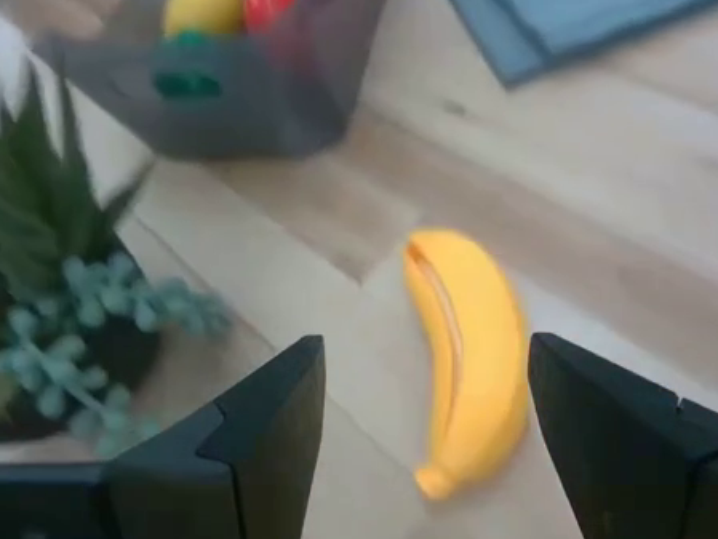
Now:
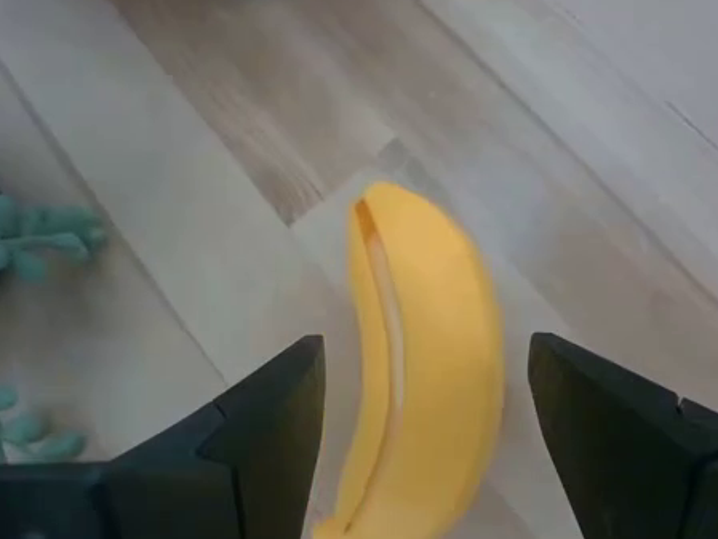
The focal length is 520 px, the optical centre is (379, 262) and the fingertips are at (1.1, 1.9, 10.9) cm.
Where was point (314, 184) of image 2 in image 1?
[372, 256]
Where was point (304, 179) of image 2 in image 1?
[365, 255]
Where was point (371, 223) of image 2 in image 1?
[418, 252]
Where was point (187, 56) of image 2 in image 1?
[273, 199]
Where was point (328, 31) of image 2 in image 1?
[364, 167]
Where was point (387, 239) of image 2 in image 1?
[433, 259]
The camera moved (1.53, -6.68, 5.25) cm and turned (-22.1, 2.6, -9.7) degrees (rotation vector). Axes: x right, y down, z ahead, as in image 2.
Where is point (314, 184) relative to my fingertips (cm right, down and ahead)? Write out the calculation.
Match in image 1: (372, 256)
Lens distortion: small
Corrected for the turn = (372, 256) rotated by (22.1, -2.6, 9.7) degrees = (366, 41)
Parallax in y = 41 − 184 = -143 px
Pixels from centre = 41 − 262 = -221 px
Depth = (focal length × move down − pixels from centre × move ahead) ÷ parallax = (520 × (-6.68) − (-221) × 5.25) ÷ (-143) = (-3473.6 − (-1160.25)) ÷ (-143) = -2313.35 ÷ (-143) = 16.2 cm
Right of the camera = (x − centre x) × depth ÷ focal length = (314 − 379) × 16.2 ÷ 520 = -2.0 cm
Down from the camera = (y − centre y) × depth ÷ focal length = (184 − 262) × 16.2 ÷ 520 = -2.4 cm
Offset = (right, down, depth) − fingertips = (-2.0, -2.4, 16.2) − (1.1, 1.9, 10.9) = (-3.1, -4.3, 5.3) cm
Would closing now pinch that exact spot? no
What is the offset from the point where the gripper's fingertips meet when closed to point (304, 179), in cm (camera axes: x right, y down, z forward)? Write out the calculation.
Match in image 1: (365, 255)
Lens distortion: small
Corrected for the turn = (365, 255) rotated by (22.1, -2.6, 9.7) degrees = (359, 39)
Parallax in y = 39 − 179 = -140 px
Pixels from centre = 39 − 262 = -223 px
Depth = (focal length × move down − pixels from centre × move ahead) ÷ parallax = (520 × (-6.68) − (-223) × 5.25) ÷ (-140) = (-3473.6 − (-1170.75)) ÷ (-140) = -2302.85 ÷ (-140) = 16.4 cm
Right of the camera = (x − centre x) × depth ÷ focal length = (304 − 379) × 16.4 ÷ 520 = -2.4 cm
Down from the camera = (y − centre y) × depth ÷ focal length = (179 − 262) × 16.4 ÷ 520 = -2.6 cm
Offset = (right, down, depth) − fingertips = (-2.4, -2.6, 16.4) − (1.1, 1.9, 10.9) = (-3.5, -4.5, 5.5) cm
Would closing now pinch that exact spot? no
